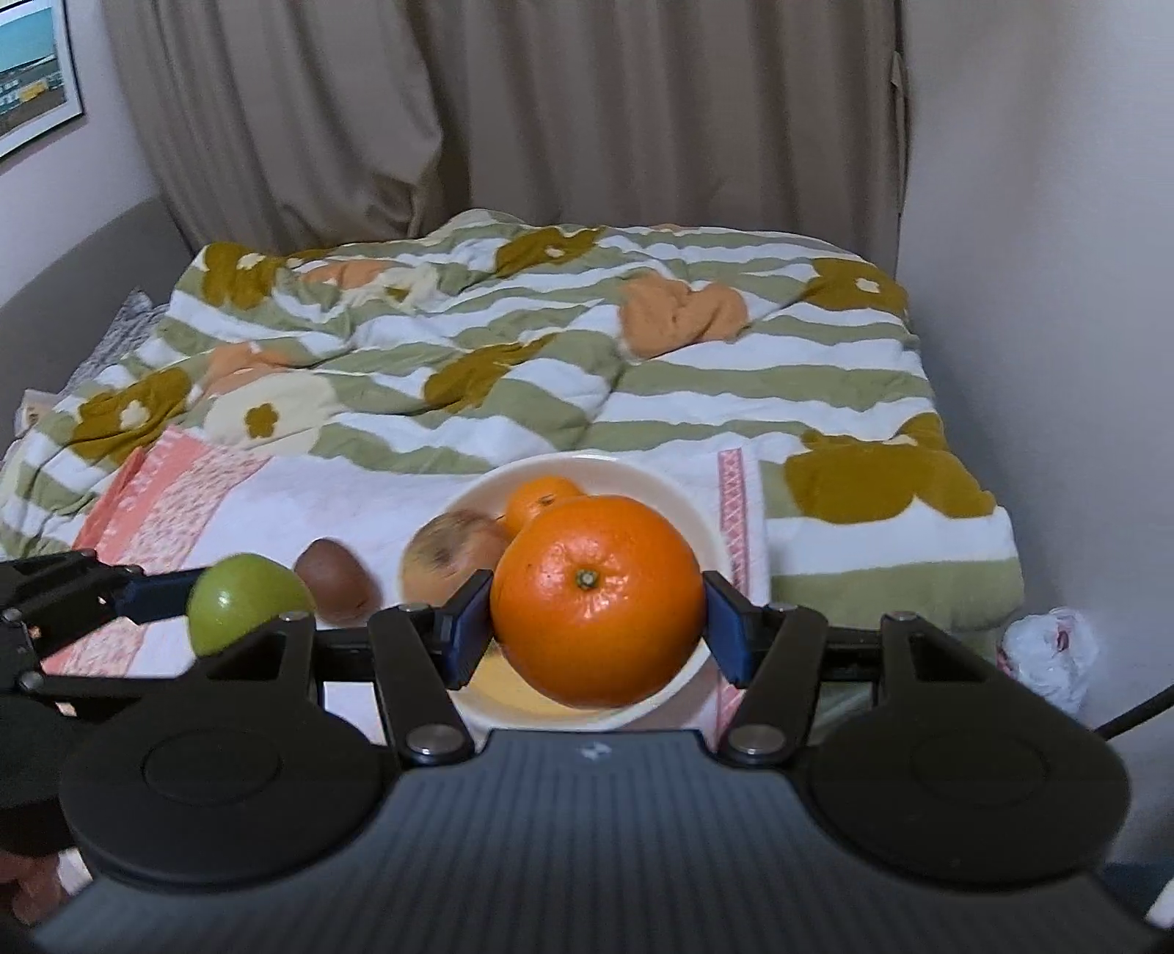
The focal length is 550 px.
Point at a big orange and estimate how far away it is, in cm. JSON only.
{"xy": [599, 599], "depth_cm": 11.3}
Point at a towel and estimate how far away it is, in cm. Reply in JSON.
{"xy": [243, 505], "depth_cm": 43.5}
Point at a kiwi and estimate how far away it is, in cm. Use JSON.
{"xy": [334, 579], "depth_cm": 32.7}
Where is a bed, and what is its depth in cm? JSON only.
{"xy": [660, 396], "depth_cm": 79.0}
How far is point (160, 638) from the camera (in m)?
0.33
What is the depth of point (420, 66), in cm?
100.3
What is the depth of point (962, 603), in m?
0.41
